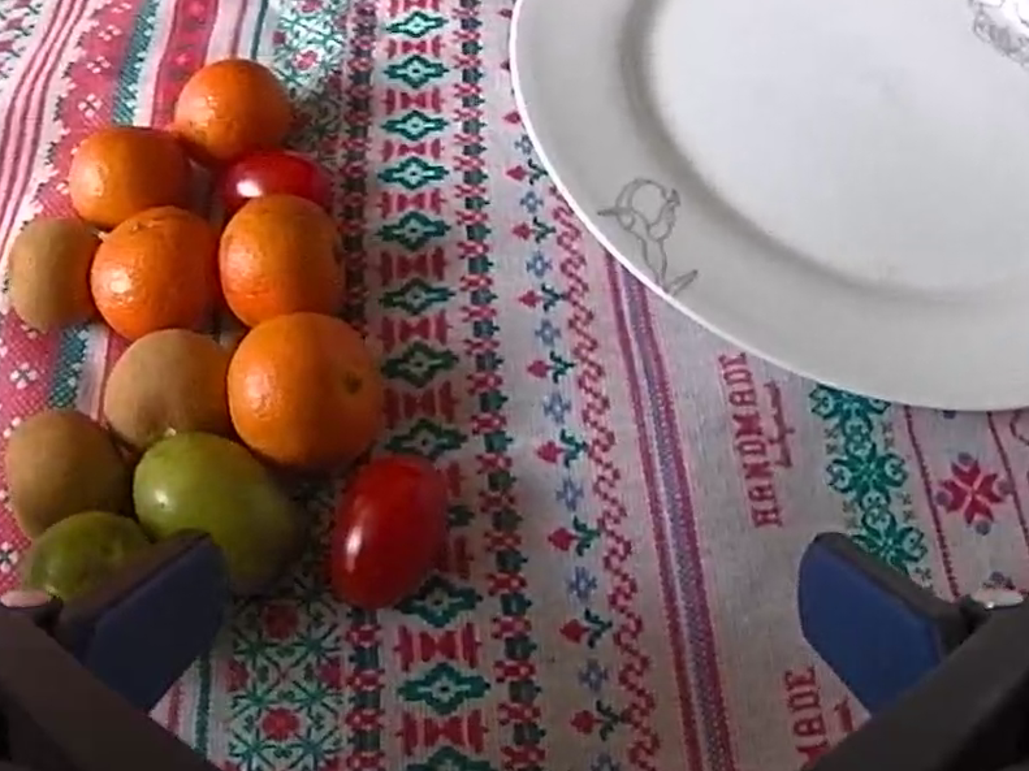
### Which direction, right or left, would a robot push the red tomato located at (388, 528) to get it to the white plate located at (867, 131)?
Right.

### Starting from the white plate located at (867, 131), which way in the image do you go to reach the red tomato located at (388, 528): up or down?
Down.

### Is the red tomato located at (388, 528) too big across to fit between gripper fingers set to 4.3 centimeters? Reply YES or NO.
NO.

